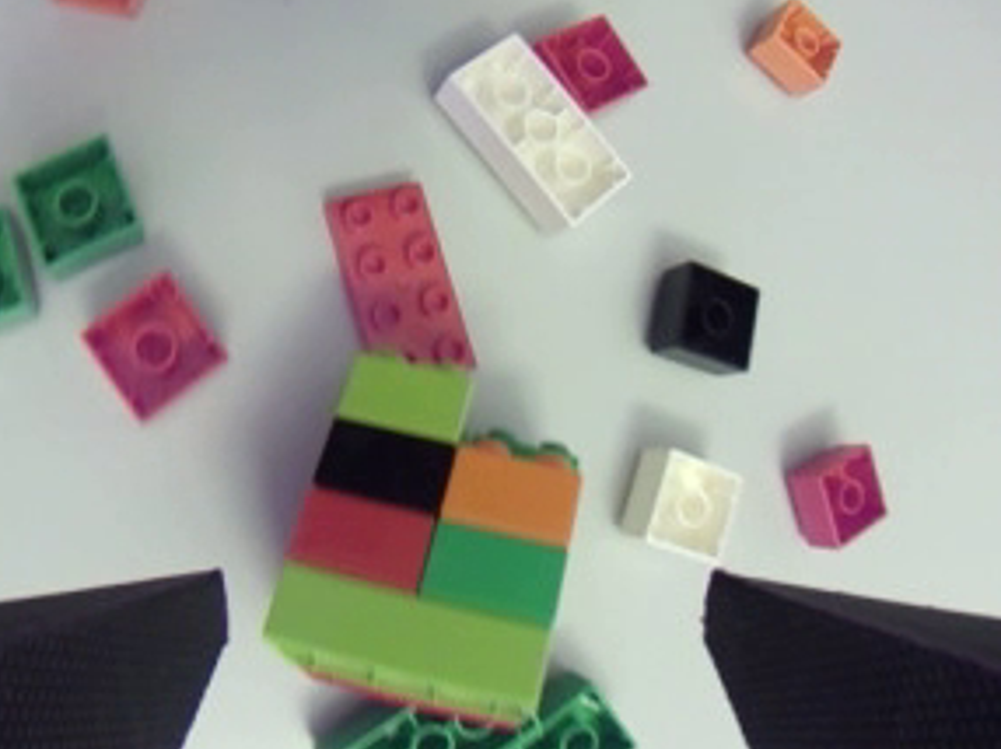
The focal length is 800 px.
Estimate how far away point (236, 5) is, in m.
0.244
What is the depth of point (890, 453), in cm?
31.9
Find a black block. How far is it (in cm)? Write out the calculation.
Location: (386, 467)
Edges: (324, 452), (447, 481)
Apparent span = sqrt((447 - 324)^2 + (481 - 452)^2) = 126 px
Physical span: about 3.1 cm
Depth = focal length * physical span / apparent span = 800 * 3.1 / 126 = 19.7 cm
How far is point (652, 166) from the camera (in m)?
0.289
